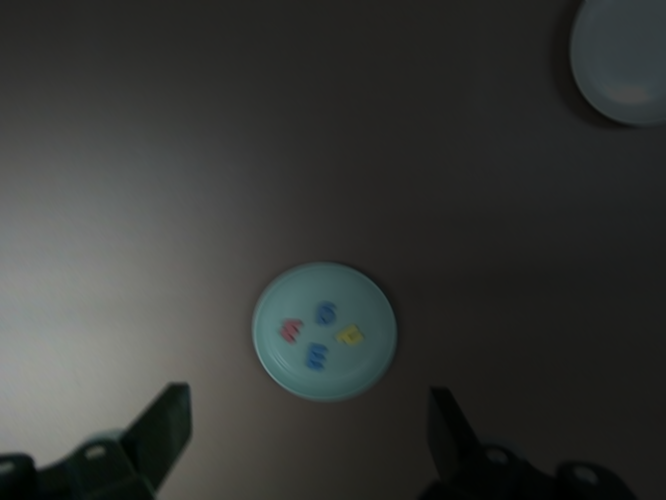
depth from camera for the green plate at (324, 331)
58.3 cm.
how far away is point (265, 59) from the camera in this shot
53.2 cm.
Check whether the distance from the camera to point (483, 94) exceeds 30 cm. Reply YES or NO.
YES.
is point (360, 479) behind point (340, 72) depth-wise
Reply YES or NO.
YES.
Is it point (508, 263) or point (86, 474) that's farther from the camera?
Point (508, 263).
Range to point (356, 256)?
57.2 cm.
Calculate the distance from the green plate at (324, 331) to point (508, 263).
28.1 cm.
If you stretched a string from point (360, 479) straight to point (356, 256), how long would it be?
35.1 cm.
